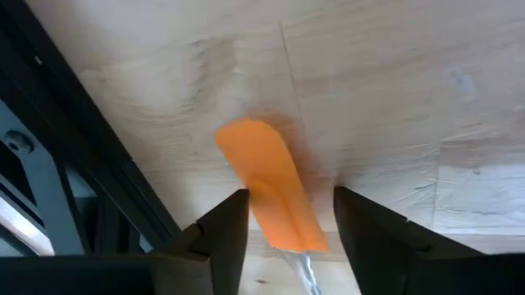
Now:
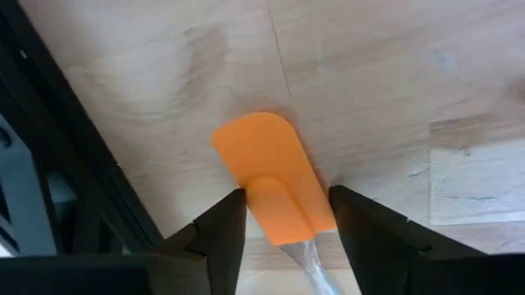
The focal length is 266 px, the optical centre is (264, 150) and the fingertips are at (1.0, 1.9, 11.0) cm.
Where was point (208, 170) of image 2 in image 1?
[218, 170]
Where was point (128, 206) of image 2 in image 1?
[144, 198]
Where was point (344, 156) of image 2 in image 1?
[350, 167]
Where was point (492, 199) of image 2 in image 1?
[498, 215]
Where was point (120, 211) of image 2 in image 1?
[138, 201]
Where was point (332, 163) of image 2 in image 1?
[338, 171]
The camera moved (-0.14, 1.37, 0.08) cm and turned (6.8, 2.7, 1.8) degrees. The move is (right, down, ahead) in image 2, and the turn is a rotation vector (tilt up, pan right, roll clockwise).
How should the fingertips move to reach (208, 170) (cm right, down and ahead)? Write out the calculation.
Match in image 1: (218, 170)
Lens distortion: small
Without the rotation = (218, 170) rotated by (-6.8, -2.7, -1.8) degrees = (205, 204)
Shift in y = 204 − 170 = 34 px
Pixels from centre = 204 − 150 = 54 px
Depth = (focal length × move down − pixels from centre × move ahead) / shift = (266 × 1.37 − 54 × 0.08) / 34 = (364.42 − 4.32) / 34 = 360.1 / 34 = 10.6 cm
Right of the camera = (x − centre x) × depth / focal length = (208 − 264) × 10.6 / 266 = -2.2 cm
Down from the camera = (y − centre y) × depth / focal length = (170 − 150) × 10.6 / 266 = 0.8 cm
Offset = (right, down, depth) − fingertips = (-2.2, 0.8, 10.6) − (1.0, 1.9, 11.0) = (-3.2, -1.1, -0.4) cm
Between the fingers? maybe
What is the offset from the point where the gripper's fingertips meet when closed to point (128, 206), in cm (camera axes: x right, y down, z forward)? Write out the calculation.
Match in image 1: (144, 198)
Lens distortion: small
Without the rotation = (144, 198) rotated by (-6.8, -2.7, -1.8) degrees = (127, 237)
Shift in y = 237 − 206 = 31 px
Pixels from centre = 237 − 150 = 87 px
Depth = (focal length × move down − pixels from centre × move ahead) / shift = (266 × 1.37 − 87 × 0.08) / 31 = (364.42 − 6.96) / 31 = 357.46 / 31 = 11.5 cm
Right of the camera = (x − centre x) × depth / focal length = (128 − 264) × 11.5 / 266 = -5.9 cm
Down from the camera = (y − centre y) × depth / focal length = (206 − 150) × 11.5 / 266 = 2.4 cm
Offset = (right, down, depth) − fingertips = (-5.9, 2.4, 11.5) − (1.0, 1.9, 11.0) = (-6.9, 0.5, 0.5) cm
Between the fingers? no
